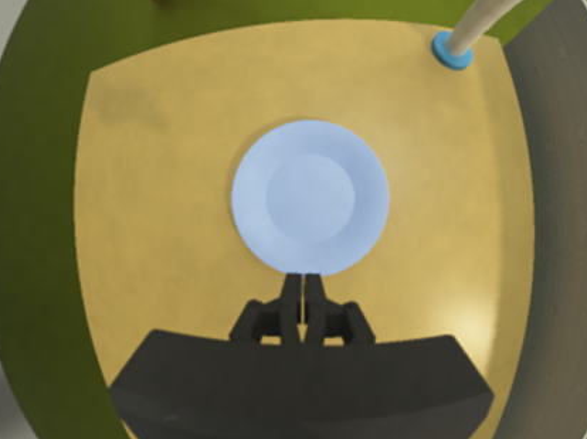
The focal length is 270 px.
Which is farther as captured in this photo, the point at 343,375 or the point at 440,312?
the point at 440,312

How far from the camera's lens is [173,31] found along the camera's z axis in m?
1.295

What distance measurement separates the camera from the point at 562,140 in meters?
0.309

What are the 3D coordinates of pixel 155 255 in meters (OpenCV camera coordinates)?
(-0.261, 0.071, 0.454)

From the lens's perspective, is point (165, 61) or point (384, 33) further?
point (165, 61)

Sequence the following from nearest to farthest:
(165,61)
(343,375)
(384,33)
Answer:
(343,375) < (384,33) < (165,61)

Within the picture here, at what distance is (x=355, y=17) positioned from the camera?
1.186m

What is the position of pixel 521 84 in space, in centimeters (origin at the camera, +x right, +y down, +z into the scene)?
(52.4, -30.5, 39.3)

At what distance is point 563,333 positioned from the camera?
301mm

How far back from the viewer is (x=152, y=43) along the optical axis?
131.1 centimetres

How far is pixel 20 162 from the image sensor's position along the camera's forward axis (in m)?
1.477

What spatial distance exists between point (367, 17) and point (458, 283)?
150.6 centimetres

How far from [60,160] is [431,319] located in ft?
7.523

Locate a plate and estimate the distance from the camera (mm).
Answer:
(309, 198), 420 mm

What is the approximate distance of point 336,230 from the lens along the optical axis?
0.417 metres

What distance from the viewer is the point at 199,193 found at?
442 mm

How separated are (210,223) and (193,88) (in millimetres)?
259

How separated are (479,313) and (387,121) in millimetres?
403
